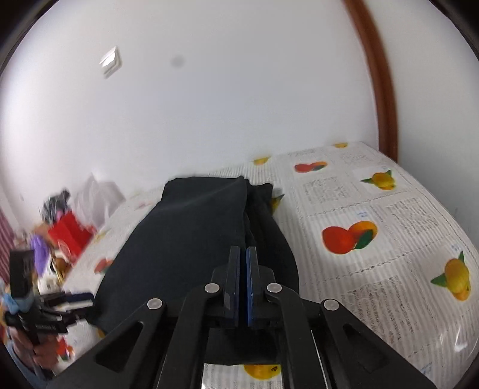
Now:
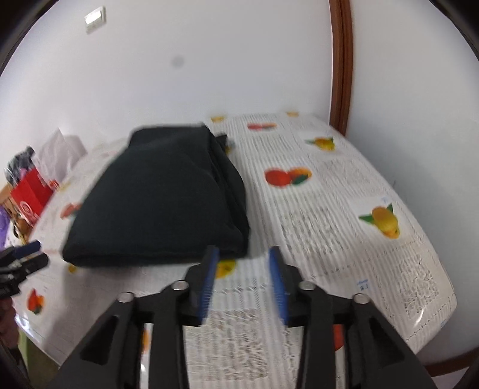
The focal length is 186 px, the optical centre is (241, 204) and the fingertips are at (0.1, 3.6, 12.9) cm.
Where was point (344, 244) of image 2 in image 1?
[414, 323]
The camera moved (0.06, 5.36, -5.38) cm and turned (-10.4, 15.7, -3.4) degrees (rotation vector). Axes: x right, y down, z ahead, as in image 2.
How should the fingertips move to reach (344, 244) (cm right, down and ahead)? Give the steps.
Match in image 1: (414, 323)
Lens distortion: too large to triangulate
Estimated depth: about 20.3 cm
Right of the camera: about 12.8 cm
Down from the camera: about 4.9 cm
From the fingertips = (right, down, depth) - fingertips = (12.8, 4.9, 20.3) - (0.1, 3.6, 12.9) = (12.7, 1.3, 7.4) cm
Between the fingers? no
